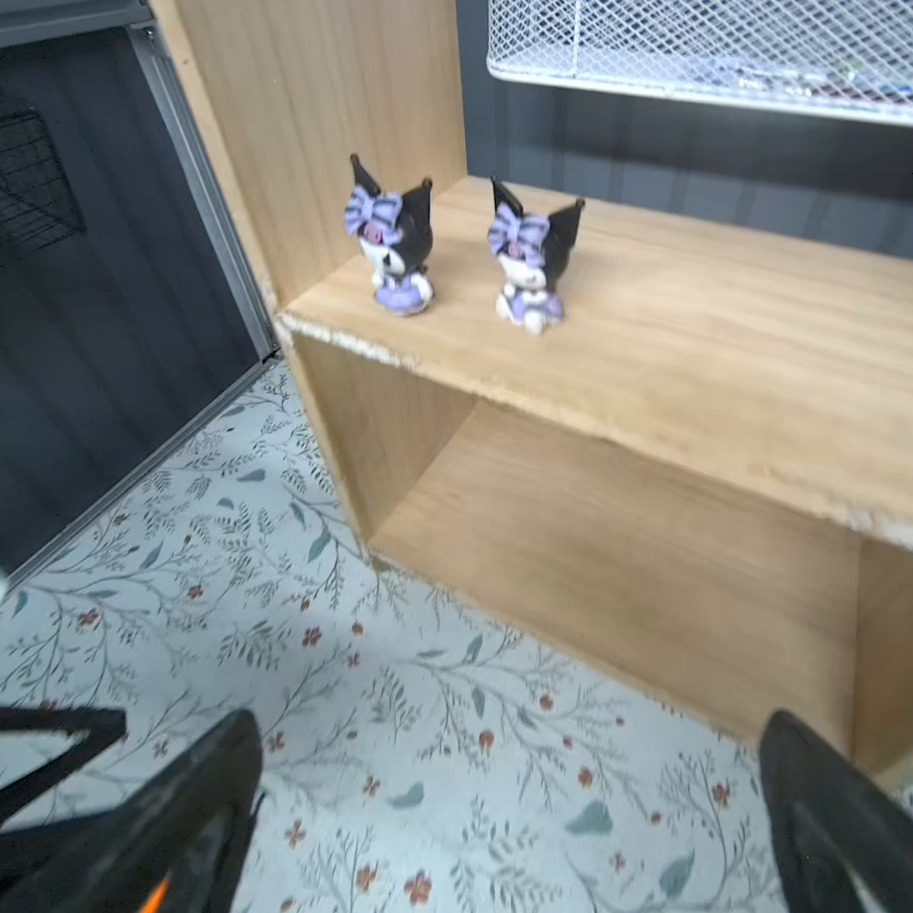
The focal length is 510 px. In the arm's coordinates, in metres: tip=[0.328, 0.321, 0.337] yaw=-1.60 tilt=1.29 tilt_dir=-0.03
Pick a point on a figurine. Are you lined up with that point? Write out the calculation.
Figurine: pixel (532, 242)
Where the gripper would land if it went straight down: below the image
Offset right in the image ~ 0.012 m
Offset up in the image ~ 0.186 m
Image right, in the arm's axes = (cos(yaw), sin(yaw)) = (cos(-1.60), sin(-1.60)) = (-0.029, -1.000)
Image up, in the arm's axes = (-sin(yaw), cos(yaw)) = (1.000, -0.029)
Move = offset right * image right + offset up * image up = 0.012 * (-0.029, -1.000) + 0.186 * (1.000, -0.029) = (0.186, -0.017) m
Target = tip + move = (0.328, 0.321) + (0.186, -0.017) = (0.514, 0.304) m
Distance to move = sqrt(0.186**2 + (-0.017)**2) = 0.187 m
Lined up (within 0.02 m)? 0.187 >= 0.02, so no
